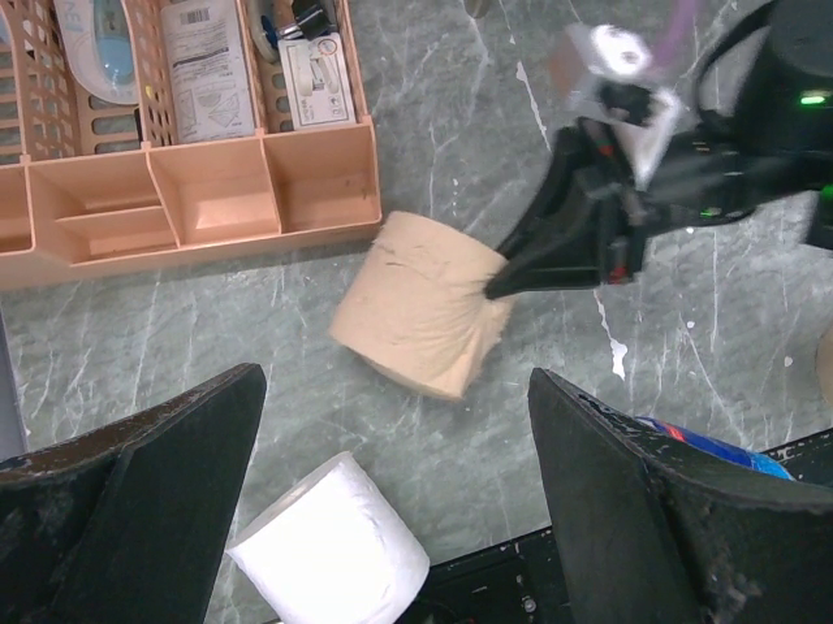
1. Would a move to the left bring the gripper in line with the plain white roll seen at (331, 555)?
yes
2. I'd like the distance from the camera to the tan roll seen at (414, 312).
about 350 mm
3. What side-to-side motion aligns the claw with the tan roll seen at (414, 312)?
4 mm left
